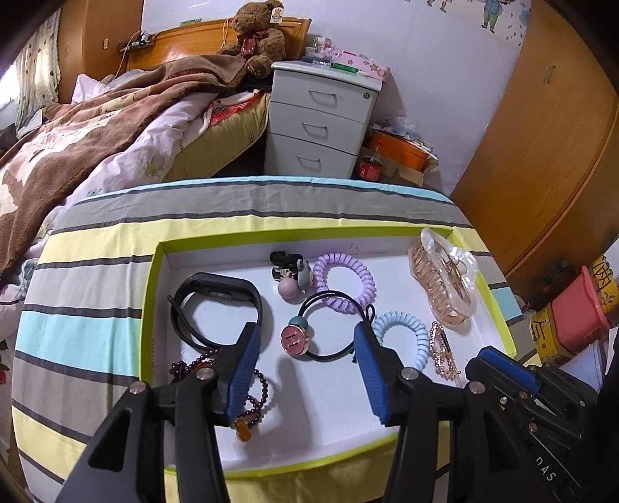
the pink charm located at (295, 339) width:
2 cm
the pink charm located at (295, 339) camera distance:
15 cm
